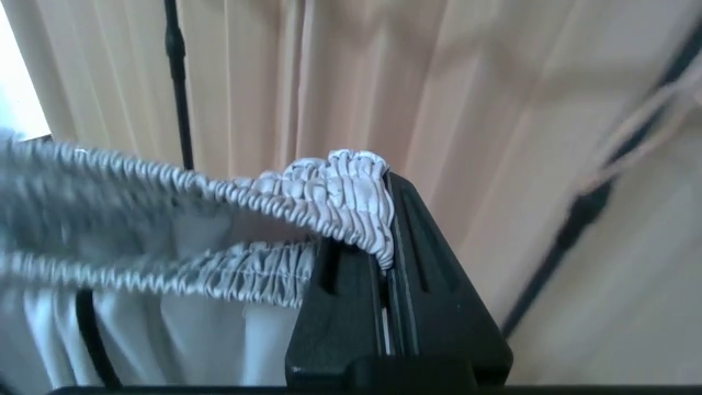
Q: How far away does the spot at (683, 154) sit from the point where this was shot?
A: 553 millimeters
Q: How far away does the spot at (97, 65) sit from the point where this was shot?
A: 1172 millimeters
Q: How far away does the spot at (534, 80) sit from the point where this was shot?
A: 611 millimeters
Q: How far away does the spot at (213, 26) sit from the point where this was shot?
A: 838 millimeters
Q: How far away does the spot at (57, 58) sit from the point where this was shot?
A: 1287 millimeters
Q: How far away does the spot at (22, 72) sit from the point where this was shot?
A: 1436 millimeters
